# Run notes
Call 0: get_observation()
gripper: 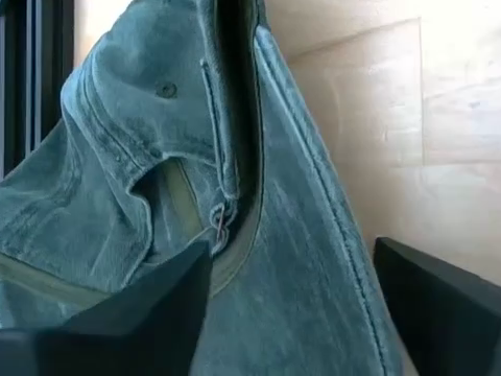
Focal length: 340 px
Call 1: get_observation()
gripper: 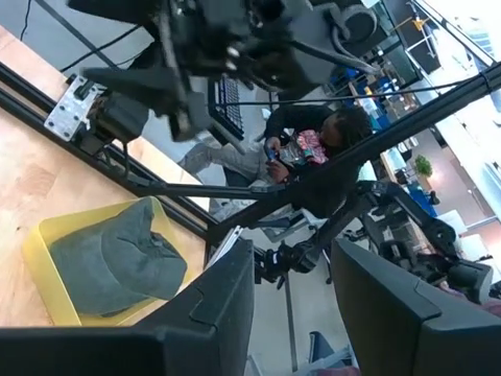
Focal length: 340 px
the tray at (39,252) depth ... 47.2 cm
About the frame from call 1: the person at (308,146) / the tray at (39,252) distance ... 150.9 cm
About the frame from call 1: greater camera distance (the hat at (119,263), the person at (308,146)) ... the person
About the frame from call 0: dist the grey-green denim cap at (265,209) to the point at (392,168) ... 4.1 cm
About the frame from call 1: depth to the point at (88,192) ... 64.1 cm
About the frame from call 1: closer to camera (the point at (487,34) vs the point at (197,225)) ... the point at (197,225)
